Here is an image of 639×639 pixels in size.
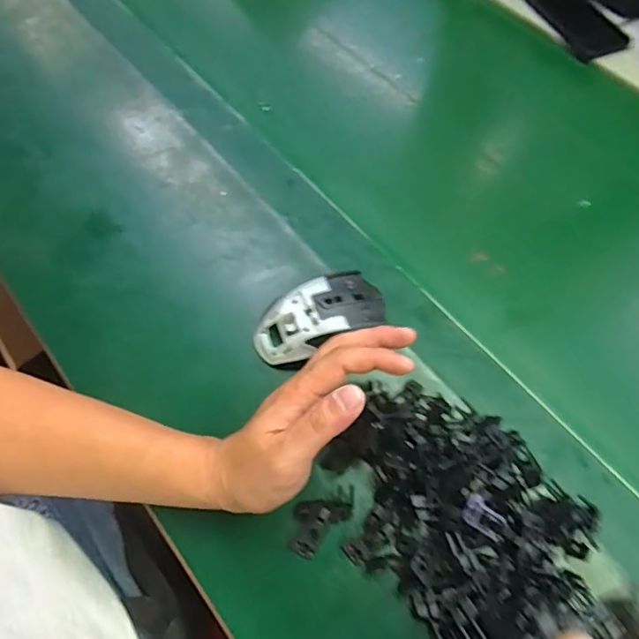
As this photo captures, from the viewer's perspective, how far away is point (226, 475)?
344 millimetres

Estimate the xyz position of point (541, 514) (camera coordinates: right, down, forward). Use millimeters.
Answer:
(162, 142, 378)

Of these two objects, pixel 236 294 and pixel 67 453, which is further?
pixel 236 294

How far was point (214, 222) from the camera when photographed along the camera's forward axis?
513 millimetres

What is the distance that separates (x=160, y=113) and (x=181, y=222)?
0.508 ft

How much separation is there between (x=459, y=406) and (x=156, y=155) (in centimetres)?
40.6

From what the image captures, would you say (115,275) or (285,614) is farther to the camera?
(115,275)

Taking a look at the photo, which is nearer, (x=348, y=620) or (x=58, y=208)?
(x=348, y=620)

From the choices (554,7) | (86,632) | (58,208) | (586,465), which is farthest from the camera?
(554,7)

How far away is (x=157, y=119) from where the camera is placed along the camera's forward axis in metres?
0.58

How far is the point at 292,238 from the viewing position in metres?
0.51

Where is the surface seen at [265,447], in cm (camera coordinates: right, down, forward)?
(-3.5, 8.2, 33.3)

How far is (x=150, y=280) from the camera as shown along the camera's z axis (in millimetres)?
487

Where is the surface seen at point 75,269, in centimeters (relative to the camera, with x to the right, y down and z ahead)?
(-23.5, -4.8, 50.0)

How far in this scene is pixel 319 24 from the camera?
2.908 feet

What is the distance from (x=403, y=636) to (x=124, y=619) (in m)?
0.21

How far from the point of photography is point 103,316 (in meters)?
0.48

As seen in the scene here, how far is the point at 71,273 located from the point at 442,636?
43.9cm

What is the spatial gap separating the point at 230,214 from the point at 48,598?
35.2 cm

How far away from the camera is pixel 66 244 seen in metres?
0.52

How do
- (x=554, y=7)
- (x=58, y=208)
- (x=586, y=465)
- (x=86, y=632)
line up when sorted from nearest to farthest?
(x=86, y=632), (x=586, y=465), (x=58, y=208), (x=554, y=7)

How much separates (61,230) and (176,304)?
15.5 centimetres

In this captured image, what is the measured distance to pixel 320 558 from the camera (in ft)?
1.29
